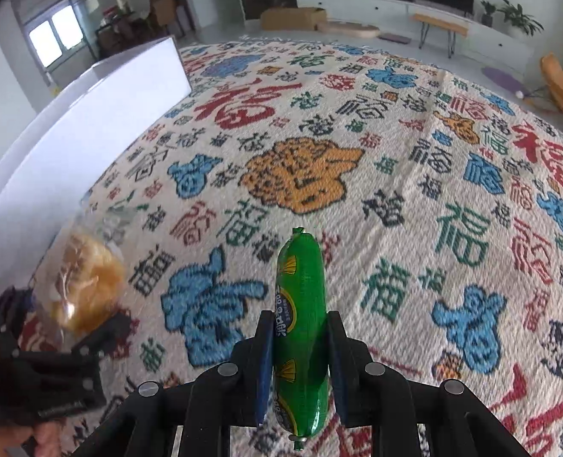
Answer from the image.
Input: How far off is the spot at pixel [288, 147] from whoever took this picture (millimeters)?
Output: 231
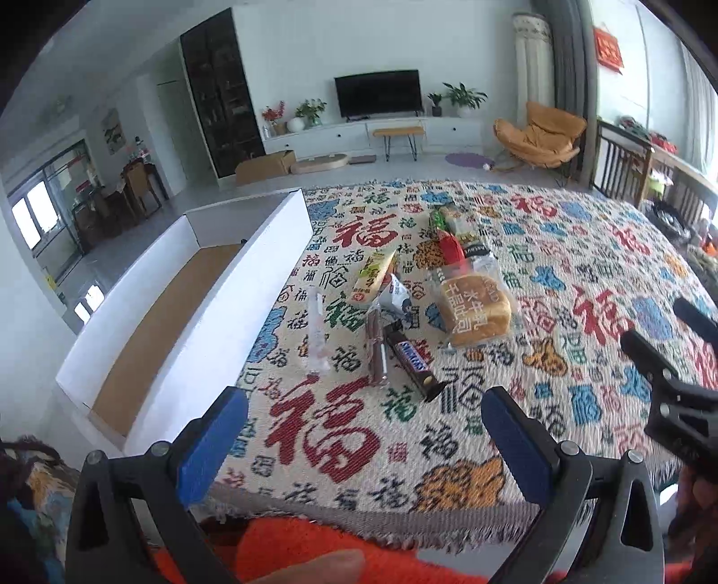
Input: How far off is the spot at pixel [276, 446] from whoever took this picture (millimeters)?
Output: 243
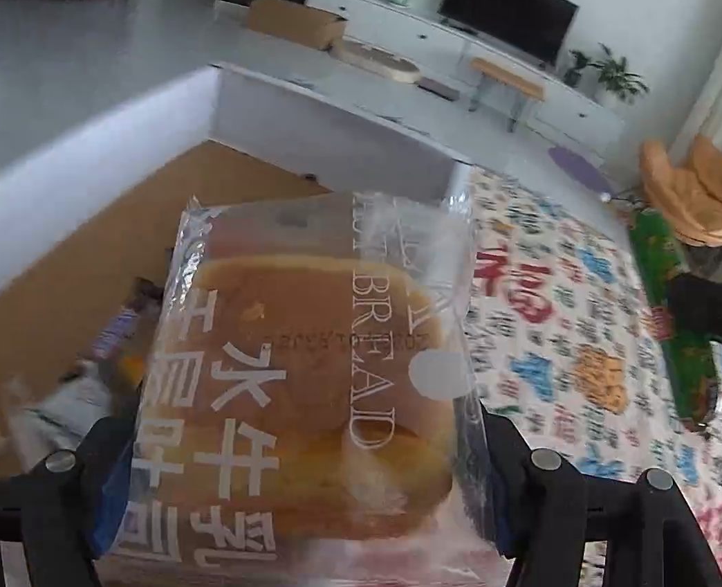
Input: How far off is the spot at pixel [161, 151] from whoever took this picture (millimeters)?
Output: 392
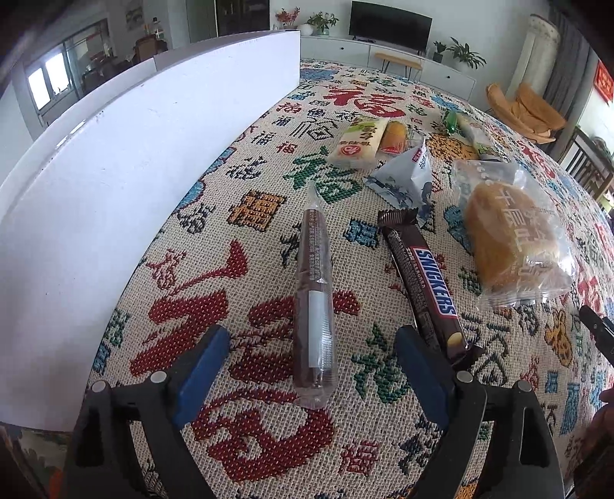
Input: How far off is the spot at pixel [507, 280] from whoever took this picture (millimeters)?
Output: 108
